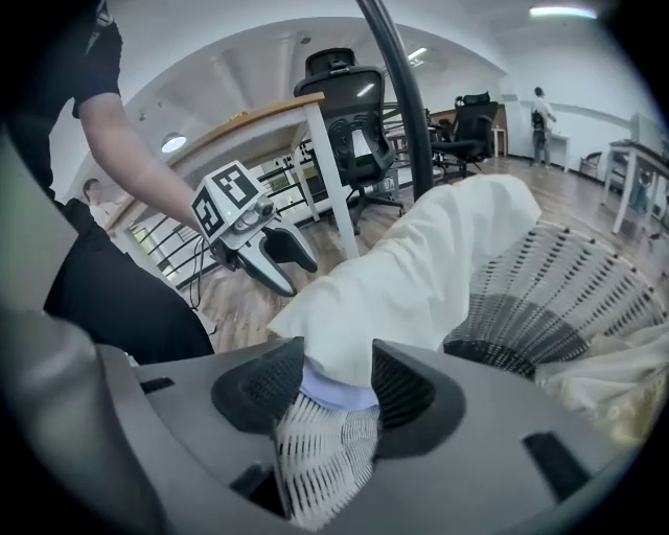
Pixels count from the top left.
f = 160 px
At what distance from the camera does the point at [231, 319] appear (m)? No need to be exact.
In this image, the depth of the point at [231, 319] is roughly 0.78 m.
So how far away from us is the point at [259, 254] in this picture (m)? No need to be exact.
Seen from the camera, the point at [259, 254] lies at a depth of 0.20 m.
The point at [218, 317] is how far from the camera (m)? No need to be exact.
The z-distance from the camera to the point at [218, 317] is 0.83 m.
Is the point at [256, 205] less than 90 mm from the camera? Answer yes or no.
No
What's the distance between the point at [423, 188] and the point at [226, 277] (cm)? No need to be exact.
The real-world distance between the point at [423, 188] and the point at [226, 277] is approximately 151 cm.
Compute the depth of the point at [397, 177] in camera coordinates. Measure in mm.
The point at [397, 177] is at a depth of 1357 mm.
